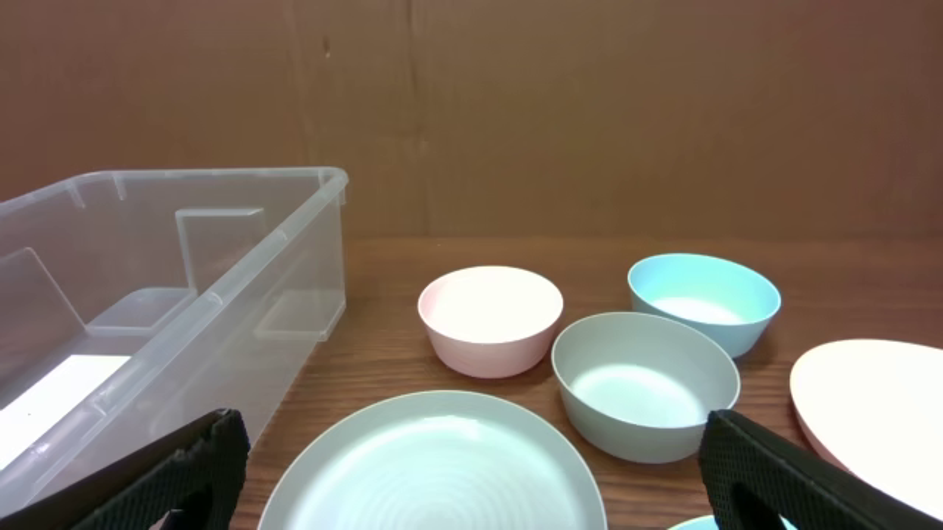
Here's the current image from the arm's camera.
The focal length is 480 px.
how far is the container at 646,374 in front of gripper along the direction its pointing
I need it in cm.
23.2 cm

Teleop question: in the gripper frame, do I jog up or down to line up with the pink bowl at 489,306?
Down

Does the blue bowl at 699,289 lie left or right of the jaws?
Right

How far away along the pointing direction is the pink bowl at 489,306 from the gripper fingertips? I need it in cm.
31.9 cm

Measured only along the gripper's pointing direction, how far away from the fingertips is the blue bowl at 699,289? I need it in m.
0.334 m

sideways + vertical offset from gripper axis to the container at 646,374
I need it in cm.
13.8 cm to the right and 16.3 cm down

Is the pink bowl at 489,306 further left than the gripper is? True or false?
False

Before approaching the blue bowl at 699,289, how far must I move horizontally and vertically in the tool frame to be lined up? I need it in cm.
21.9 cm to the right and 14.1 cm down

